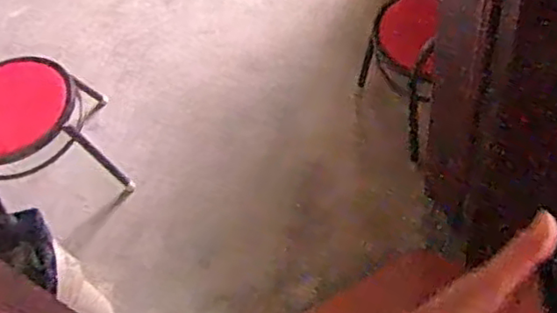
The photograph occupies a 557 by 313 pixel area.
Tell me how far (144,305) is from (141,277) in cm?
7.8

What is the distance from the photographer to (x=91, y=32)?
231.1 centimetres

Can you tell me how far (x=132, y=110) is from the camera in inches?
80.20

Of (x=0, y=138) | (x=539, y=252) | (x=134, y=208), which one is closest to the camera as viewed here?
(x=539, y=252)

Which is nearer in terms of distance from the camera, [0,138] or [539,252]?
[539,252]

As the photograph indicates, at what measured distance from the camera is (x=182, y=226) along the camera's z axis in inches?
71.96

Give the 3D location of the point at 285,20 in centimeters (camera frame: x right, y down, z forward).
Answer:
(2.7, -48.6, 222.5)

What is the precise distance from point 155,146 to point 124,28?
1.957ft

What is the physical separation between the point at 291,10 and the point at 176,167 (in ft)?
2.367

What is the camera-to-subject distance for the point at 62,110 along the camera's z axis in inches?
64.73

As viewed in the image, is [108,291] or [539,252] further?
[108,291]

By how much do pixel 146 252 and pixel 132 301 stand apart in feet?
0.457

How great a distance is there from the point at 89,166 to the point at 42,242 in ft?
1.647

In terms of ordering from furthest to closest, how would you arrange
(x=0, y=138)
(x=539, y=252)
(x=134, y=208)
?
(x=134, y=208), (x=0, y=138), (x=539, y=252)

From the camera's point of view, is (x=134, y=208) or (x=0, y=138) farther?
(x=134, y=208)

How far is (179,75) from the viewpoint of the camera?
2191mm

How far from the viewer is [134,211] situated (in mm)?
1831

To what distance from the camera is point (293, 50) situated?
2.157 m

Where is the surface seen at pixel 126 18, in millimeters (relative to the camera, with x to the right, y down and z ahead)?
(-550, -509, 2364)

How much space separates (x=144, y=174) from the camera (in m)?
1.884

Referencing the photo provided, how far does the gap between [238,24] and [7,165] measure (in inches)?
37.76

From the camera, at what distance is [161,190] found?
186.7 centimetres

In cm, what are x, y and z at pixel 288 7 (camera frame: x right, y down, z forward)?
(3.6, -53.9, 224.9)
